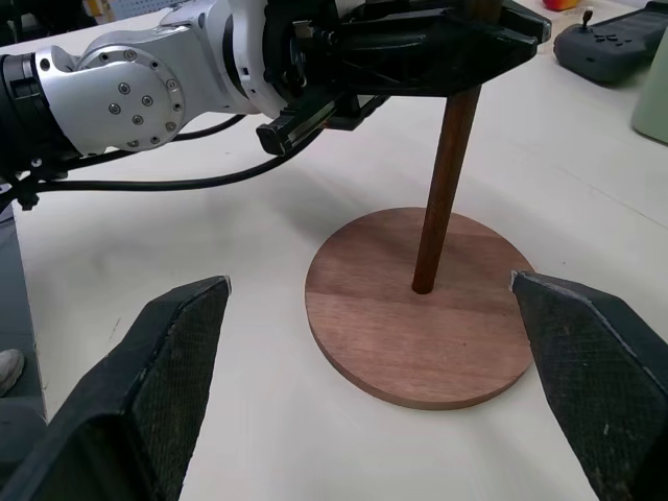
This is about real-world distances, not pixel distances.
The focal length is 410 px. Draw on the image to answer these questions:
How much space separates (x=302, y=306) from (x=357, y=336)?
0.145 ft

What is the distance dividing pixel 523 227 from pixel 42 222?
370 millimetres

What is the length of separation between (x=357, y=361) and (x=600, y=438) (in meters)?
0.163

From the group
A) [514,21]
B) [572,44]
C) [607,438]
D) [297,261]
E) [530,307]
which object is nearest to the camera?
[607,438]

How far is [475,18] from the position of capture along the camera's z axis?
136mm

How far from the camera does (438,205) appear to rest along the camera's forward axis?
0.670 ft

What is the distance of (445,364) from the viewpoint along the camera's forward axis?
223 mm

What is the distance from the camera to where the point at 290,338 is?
9.69 inches

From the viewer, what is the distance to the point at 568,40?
46.8cm

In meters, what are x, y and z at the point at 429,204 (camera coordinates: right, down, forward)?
(0.051, -0.024, 0.210)

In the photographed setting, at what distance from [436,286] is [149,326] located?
0.698ft

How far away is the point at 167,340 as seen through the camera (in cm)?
6.7

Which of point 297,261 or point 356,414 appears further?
point 297,261

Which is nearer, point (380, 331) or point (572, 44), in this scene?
point (380, 331)

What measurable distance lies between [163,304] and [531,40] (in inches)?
5.48

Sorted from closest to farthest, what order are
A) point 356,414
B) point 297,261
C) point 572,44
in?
point 356,414 < point 297,261 < point 572,44

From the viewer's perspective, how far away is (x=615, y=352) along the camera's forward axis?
65 mm

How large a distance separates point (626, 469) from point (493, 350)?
0.171 meters

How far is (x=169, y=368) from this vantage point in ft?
0.219

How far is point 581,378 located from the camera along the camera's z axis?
7.4 centimetres

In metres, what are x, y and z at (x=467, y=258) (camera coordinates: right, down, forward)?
(0.092, 0.005, 0.274)

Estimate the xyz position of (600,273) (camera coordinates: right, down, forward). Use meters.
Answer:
(0.183, 0.016, 0.274)

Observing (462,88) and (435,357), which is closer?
(462,88)
